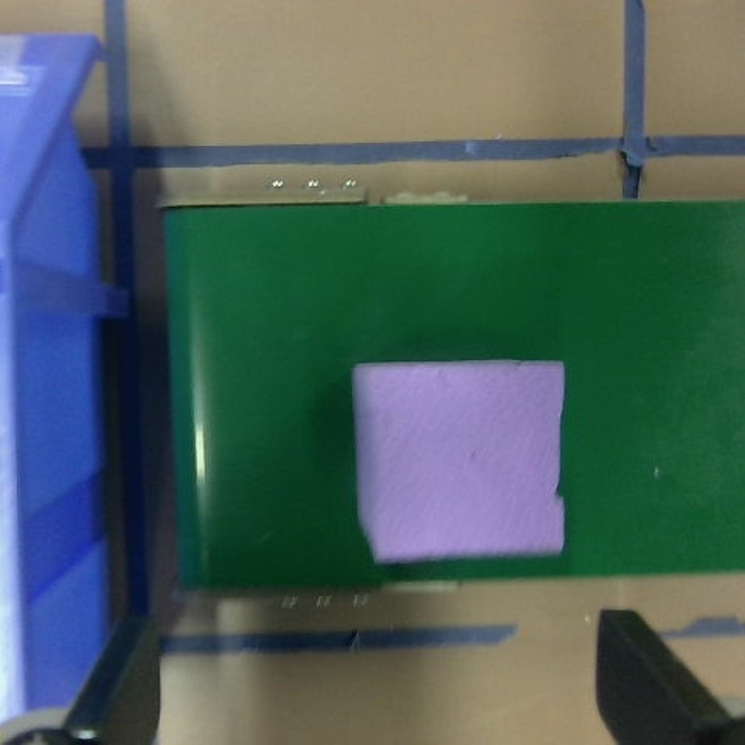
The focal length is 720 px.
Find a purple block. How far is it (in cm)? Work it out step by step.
Position in the image: (458, 438)
Edges: (458, 362), (462, 556)
Size in the image = sqrt((462 - 458)^2 + (556 - 362)^2) = 194 px
Actual size ≈ 7.6 cm
Distance = focal length * actual size / size in the image = 720 * 7.6 / 194 = 28.2 cm
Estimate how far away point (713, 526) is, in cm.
29.5
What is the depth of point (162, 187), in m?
0.368
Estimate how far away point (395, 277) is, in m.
0.292
